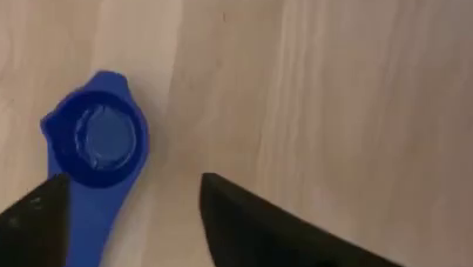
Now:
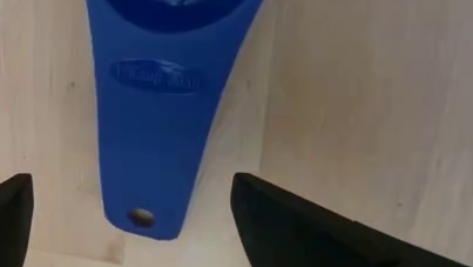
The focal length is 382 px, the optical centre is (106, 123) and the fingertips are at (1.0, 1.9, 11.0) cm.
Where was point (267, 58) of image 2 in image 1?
[148, 207]
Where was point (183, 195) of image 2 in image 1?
out of view
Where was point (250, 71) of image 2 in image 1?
[138, 212]
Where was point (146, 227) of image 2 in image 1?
out of view
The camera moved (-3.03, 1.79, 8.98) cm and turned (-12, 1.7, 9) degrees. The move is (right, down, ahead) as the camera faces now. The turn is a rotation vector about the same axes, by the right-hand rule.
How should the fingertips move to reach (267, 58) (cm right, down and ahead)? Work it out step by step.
Match in image 1: (148, 207)
Lens distortion: small
With the camera's turn undone = (148, 207) rotated by (12, -1.7, -9) degrees = (142, 119)
Shift in x = 142 - 267 = -125 px
Pixels from centre = 142 - 106 = 36 px
Depth = (focal length × move right - pixels from centre × move ahead) / shift = (382 × (-3.03) - 36 × 8.98) / (-125) = (-1157.46 - 323.28) / (-125) = -1480.74 / (-125) = 11.8 cm
Right of the camera = (x - centre x) × depth / focal length = (267 - 106) × 11.8 / 382 = 5.0 cm
Down from the camera = (y - centre y) × depth / focal length = (58 - 123) × 11.8 / 382 = -2.0 cm
From the fingertips = (right, down, depth) - fingertips = (5.0, -2.0, 11.8) - (1.0, 1.9, 11.0) = (4.0, -3.9, 0.8) cm
Between the fingers? no
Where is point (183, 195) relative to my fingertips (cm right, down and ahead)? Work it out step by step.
Match in image 1: out of view, so can't triangulate
Depth ≈ 12.7 cm
Right of the camera = (x - centre x) × depth / focal length = (183 - 106) × 12.7 / 382 = 2.6 cm
Down from the camera = (y - centre y) × depth / focal length = (195 - 123) × 12.7 / 382 = 2.4 cm
From the fingertips = (right, down, depth) - fingertips = (2.6, 2.4, 12.7) - (1.0, 1.9, 11.0) = (1.6, 0.5, 1.7) cm
Between the fingers? maybe
